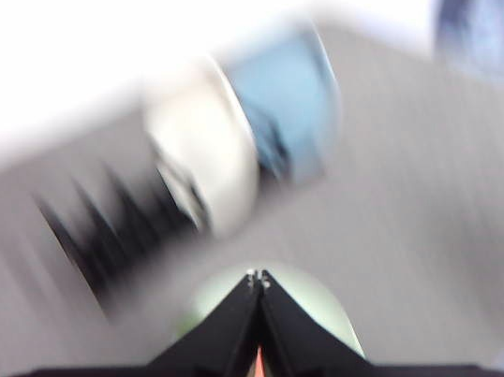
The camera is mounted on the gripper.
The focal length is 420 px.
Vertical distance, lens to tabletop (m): 0.476
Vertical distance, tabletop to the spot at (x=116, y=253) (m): 0.025
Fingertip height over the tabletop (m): 0.359
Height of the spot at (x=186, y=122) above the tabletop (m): 0.099
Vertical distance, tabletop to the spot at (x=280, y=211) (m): 0.000
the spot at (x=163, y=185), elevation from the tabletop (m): 0.021
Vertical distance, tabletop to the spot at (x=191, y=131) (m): 0.091
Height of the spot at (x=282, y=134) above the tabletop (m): 0.051
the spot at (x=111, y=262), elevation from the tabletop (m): 0.026
